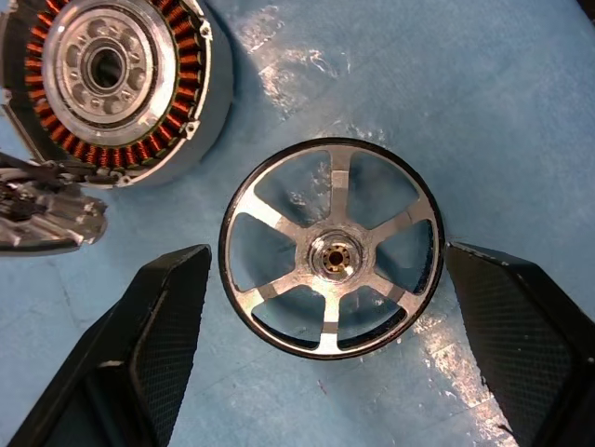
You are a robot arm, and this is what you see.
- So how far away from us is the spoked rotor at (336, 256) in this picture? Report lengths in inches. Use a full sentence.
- The range from the camera to the spoked rotor at (336, 256) is 5.3in.
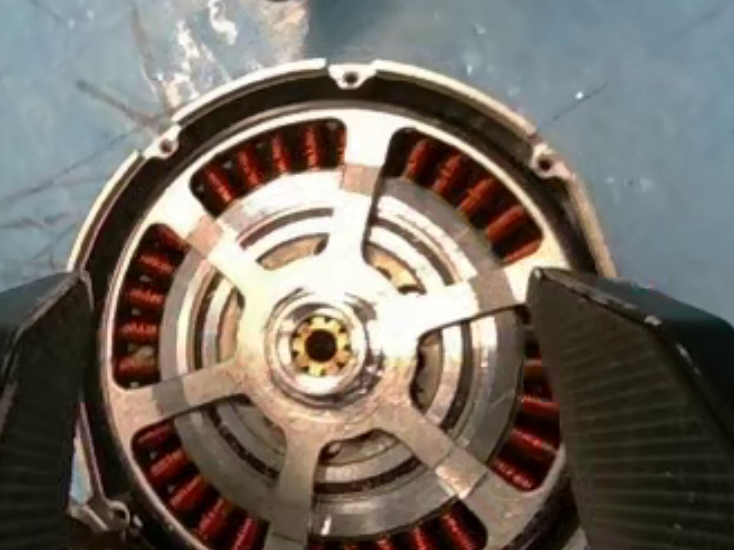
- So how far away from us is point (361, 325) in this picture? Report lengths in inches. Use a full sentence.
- The range from the camera to point (361, 325) is 5.5in.
